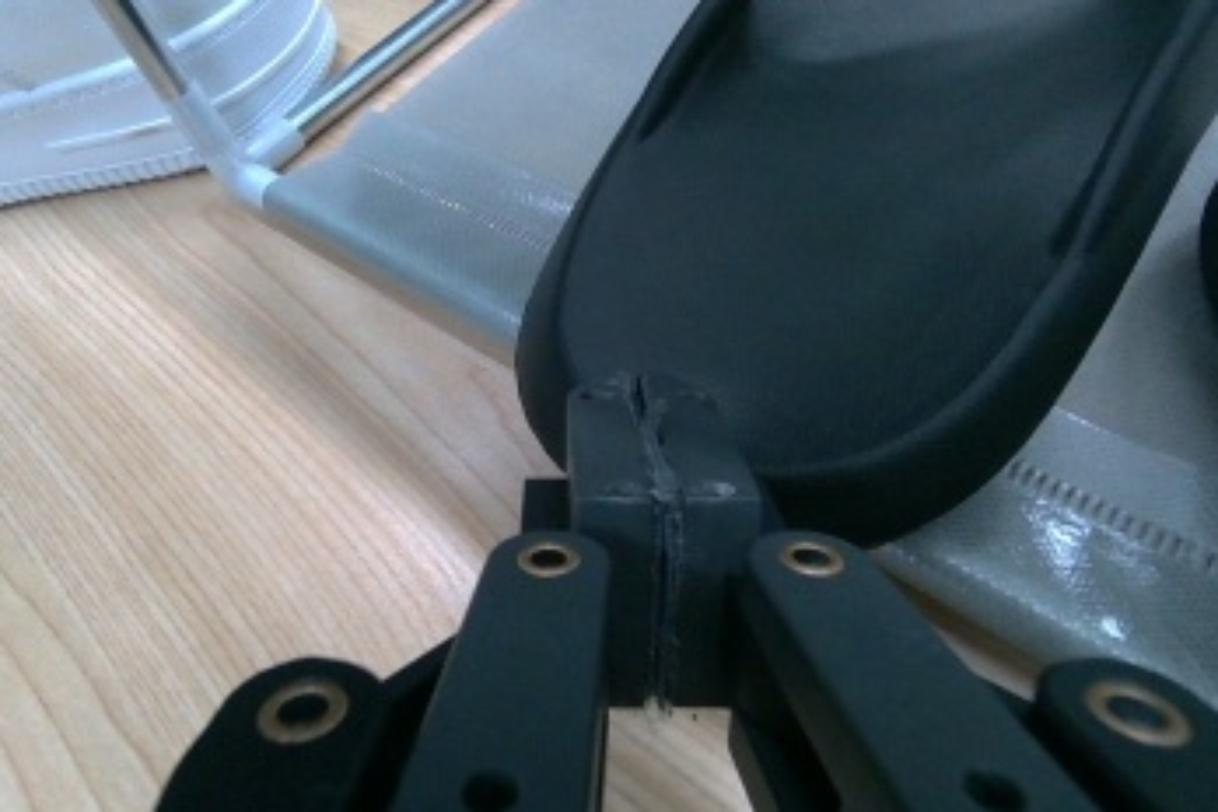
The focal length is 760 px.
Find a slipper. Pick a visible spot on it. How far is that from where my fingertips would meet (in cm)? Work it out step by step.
Where the fingertips would meet: pixel (632, 442), depth ~ 11.2 cm
Slipper: pixel (880, 187), depth ~ 13.2 cm
Ahead = object depth - fingertip depth = 13.2 - 11.2 = 2.0 cm
Right of the fingertips ~ 4.5 cm
Down from the fingertips ~ -4.3 cm
Total distance = sqrt(ahead**2 + right**2 + down**2) = sqrt(2.0**2 + 4.5**2 + (-4.3)**2) = 6.5 cm
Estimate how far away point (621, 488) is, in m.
0.076
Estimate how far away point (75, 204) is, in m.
0.246
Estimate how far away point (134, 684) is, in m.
0.147
